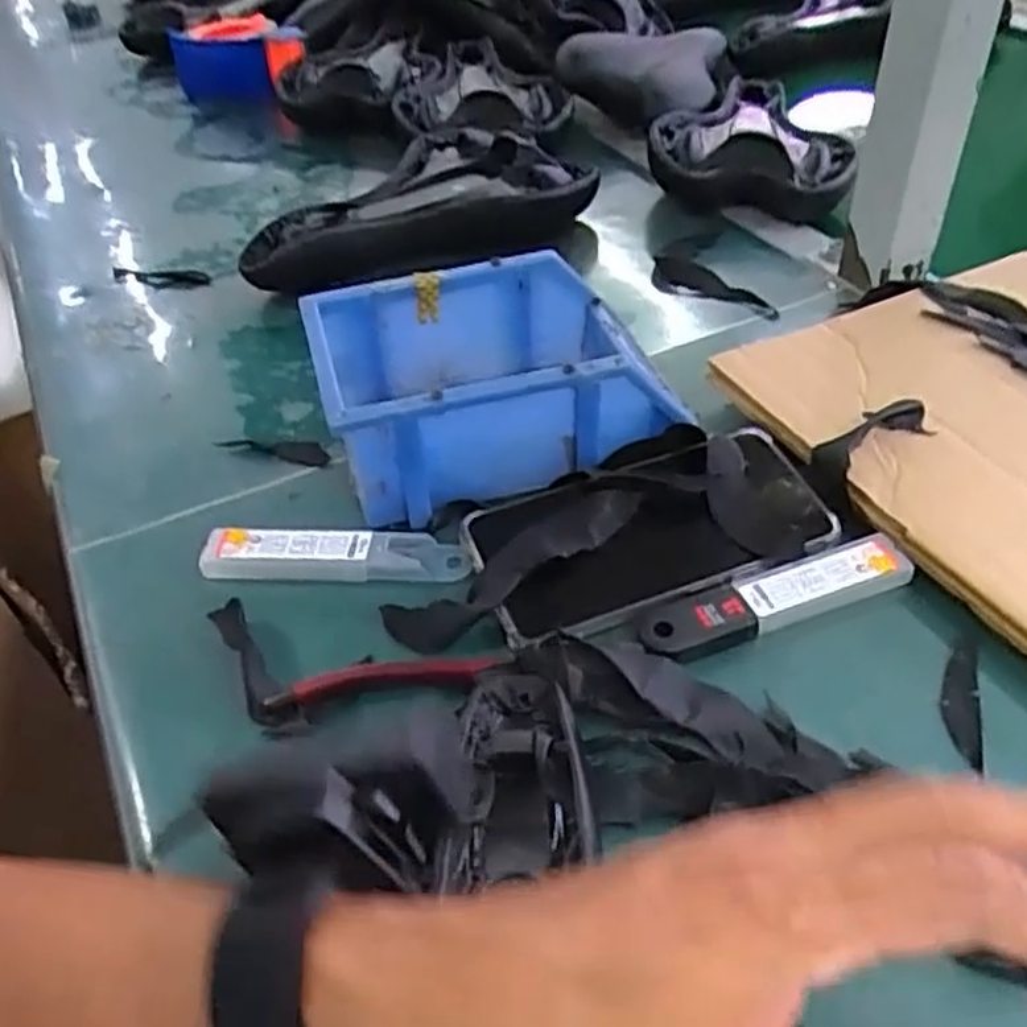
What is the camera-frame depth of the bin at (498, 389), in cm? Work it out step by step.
Opposite edges: (328, 426), (624, 327)
Physical span across the line of sight ≈ 16.3 cm
Apparent span = √((624 − 328)² + (426 − 327)²) = 312 px
Focal length ≈ 930 px
Depth = focal length × physical span / apparent span = 930 × 16.3 / 312 = 48.6 cm
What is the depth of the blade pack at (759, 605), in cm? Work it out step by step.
Opposite edges: (642, 644), (905, 555)
Physical span across the line of sight ≈ 12.3 cm
Apparent span = √((905 − 642)² + (644 − 555)²) = 278 px
Depth = focal length × physical span / apparent span = 930 × 12.3 / 278 = 41.1 cm
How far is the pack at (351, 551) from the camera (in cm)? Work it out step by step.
Opposite edges: (200, 553), (467, 558)
Physical span across the line of sight ≈ 12.7 cm
Apparent span = √((467 − 200)² + (558 − 553)²) = 267 px
Depth = focal length × physical span / apparent span = 930 × 12.7 / 267 = 44.2 cm
